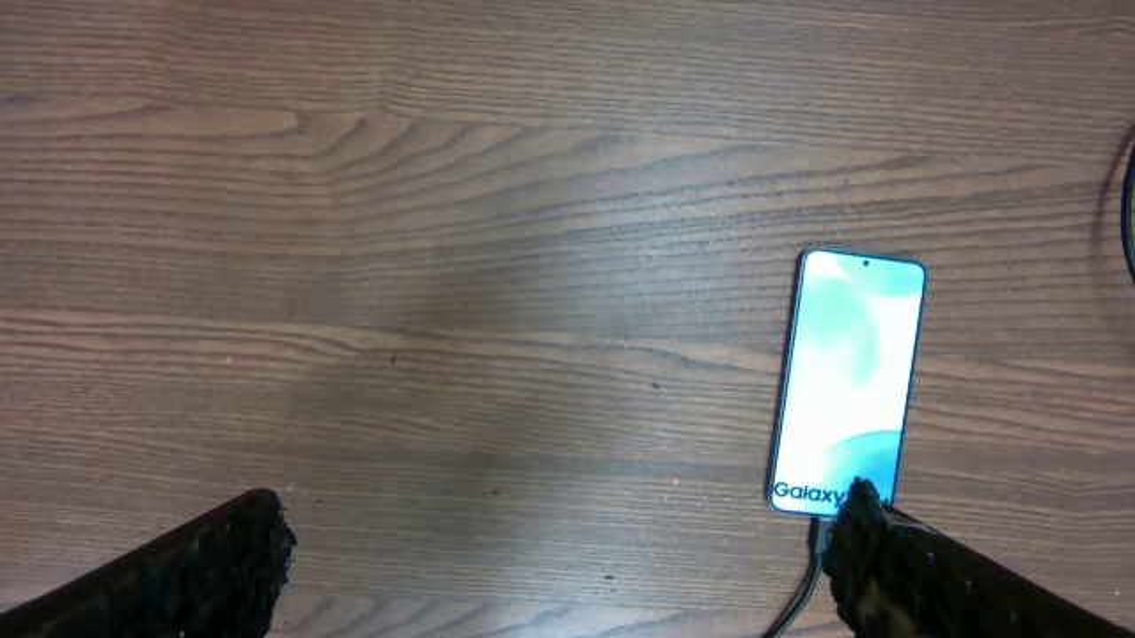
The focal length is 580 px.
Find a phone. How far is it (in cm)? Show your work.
Position in the image: (861, 291)
Edges: (828, 516), (865, 256)
Size in the image = sqrt((865 - 828)**2 + (516 - 256)**2) = 263 px
True size ~ 15.6 cm
Distance = focal length * true size / size in the image = 580 * 15.6 / 263 = 34.4 cm
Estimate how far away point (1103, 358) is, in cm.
35.3
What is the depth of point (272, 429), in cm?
34.1
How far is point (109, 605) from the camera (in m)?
0.061
